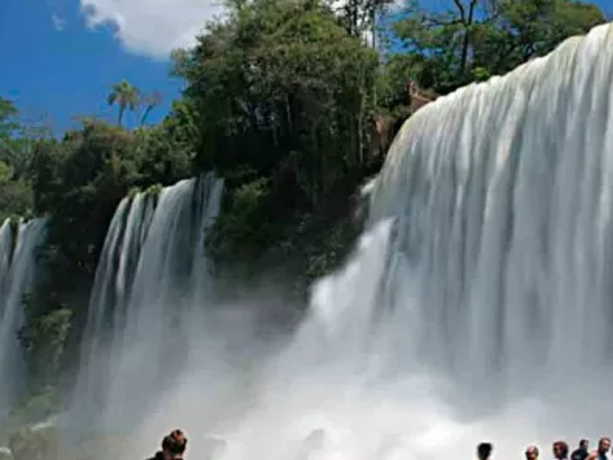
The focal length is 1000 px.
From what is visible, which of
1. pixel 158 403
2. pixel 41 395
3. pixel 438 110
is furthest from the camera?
pixel 41 395

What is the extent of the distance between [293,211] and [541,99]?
1261 cm

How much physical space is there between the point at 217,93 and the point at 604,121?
18.1m

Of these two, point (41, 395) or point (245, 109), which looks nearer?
point (245, 109)

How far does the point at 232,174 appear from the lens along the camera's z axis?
38.6 metres

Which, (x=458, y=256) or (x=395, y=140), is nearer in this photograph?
(x=458, y=256)

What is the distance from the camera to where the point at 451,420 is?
2394 centimetres

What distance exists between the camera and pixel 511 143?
90.4 feet

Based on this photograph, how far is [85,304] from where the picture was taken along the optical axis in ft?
161

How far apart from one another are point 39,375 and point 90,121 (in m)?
14.0

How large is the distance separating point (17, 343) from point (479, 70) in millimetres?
27149

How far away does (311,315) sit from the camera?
110 feet

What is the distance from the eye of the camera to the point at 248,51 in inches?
1462

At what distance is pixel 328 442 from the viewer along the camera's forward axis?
24.1 m

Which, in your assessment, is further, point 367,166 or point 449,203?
point 367,166

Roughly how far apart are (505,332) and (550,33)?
29.4 m

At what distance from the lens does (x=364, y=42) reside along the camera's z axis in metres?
39.3

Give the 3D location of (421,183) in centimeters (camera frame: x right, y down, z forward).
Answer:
(361, -145, 3136)

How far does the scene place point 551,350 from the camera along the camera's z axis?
24044mm

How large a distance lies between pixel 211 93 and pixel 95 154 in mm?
15105

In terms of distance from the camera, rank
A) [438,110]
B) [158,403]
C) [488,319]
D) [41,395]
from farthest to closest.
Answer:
[41,395], [158,403], [438,110], [488,319]

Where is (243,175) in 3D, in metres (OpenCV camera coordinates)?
(-2.39, -2.06, 38.31)

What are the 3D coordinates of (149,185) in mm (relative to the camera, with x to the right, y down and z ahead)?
(-7611, -2171, 48724)
